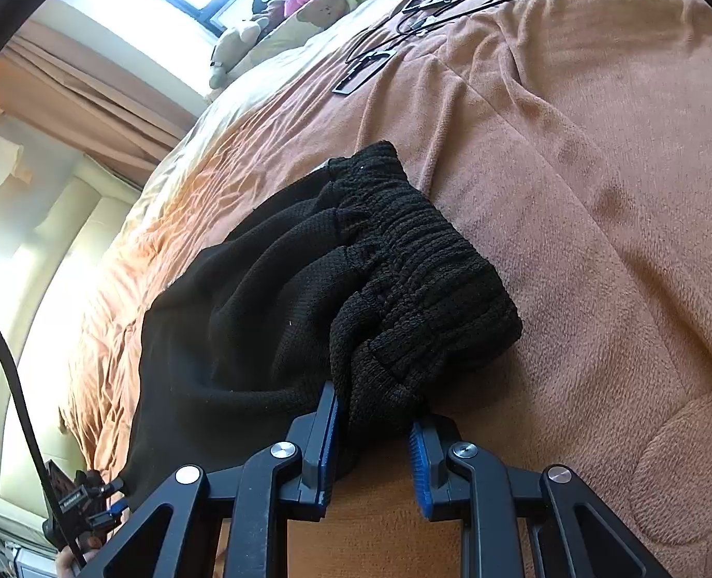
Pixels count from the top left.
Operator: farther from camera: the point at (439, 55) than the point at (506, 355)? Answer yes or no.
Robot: Yes.
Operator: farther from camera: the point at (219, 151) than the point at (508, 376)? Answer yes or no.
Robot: Yes.
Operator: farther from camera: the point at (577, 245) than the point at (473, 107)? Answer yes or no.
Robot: No.
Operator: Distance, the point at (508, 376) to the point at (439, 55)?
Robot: The distance is about 0.283 m.
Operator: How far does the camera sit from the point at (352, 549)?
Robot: Approximately 0.115 m.
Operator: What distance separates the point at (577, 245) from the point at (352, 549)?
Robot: It comes to 0.165 m.
